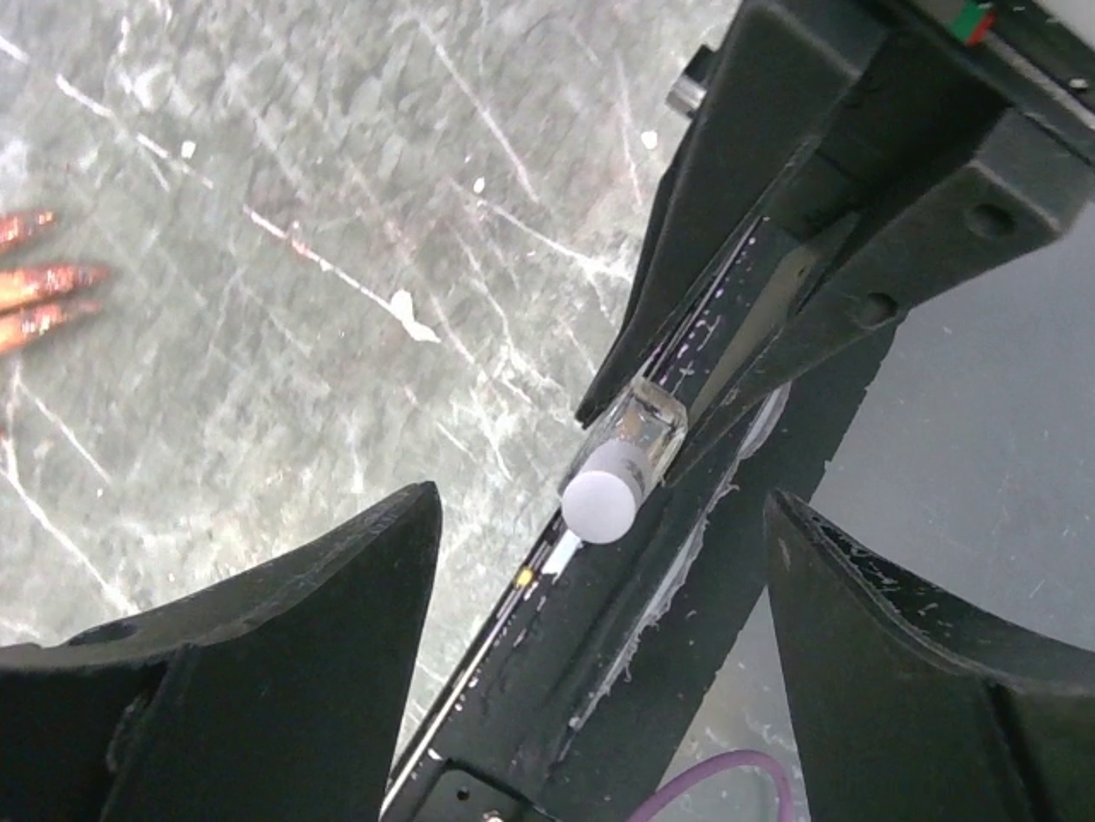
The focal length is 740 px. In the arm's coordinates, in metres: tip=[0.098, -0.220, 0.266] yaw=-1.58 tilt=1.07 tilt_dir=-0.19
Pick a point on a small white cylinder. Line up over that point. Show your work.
Small white cylinder: pixel (606, 488)
Where the gripper would land: (602, 502)
Error right in the image ~ 0.001 m
Error up in the image ~ 0.003 m
Image right, in the arm's axes = (cos(yaw), sin(yaw)) = (cos(-1.58), sin(-1.58)) = (-0.009, -1.000)
Image up, in the arm's axes = (-sin(yaw), cos(yaw)) = (1.000, -0.009)
Move = error right * image right + error up * image up = 0.001 * (-0.009, -1.000) + 0.003 * (1.000, -0.009) = (0.003, -0.001) m
Goal = tip + move = (0.098, -0.220) + (0.003, -0.001) = (0.101, -0.221) m
Distance to move = sqrt(0.003**2 + (-0.001)**2) = 0.003 m
Lined up already (within 0.02 m)? 0.003 < 0.02, so yes
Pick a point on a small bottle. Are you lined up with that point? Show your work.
Small bottle: pixel (637, 435)
Where the gripper would land: (602, 502)
Error right in the image ~ 0.012 m
Error up in the image ~ 0.015 m
Image right, in the arm's axes = (cos(yaw), sin(yaw)) = (cos(-1.58), sin(-1.58)) = (-0.009, -1.000)
Image up, in the arm's axes = (-sin(yaw), cos(yaw)) = (1.000, -0.009)
Move = error right * image right + error up * image up = 0.012 * (-0.009, -1.000) + 0.015 * (1.000, -0.009) = (0.015, -0.012) m
Goal = tip + move = (0.098, -0.220) + (0.015, -0.012) = (0.113, -0.232) m
Distance to move = sqrt(0.015**2 + (-0.012)**2) = 0.019 m
Lined up (within 0.02 m)? 0.019 < 0.02, so yes
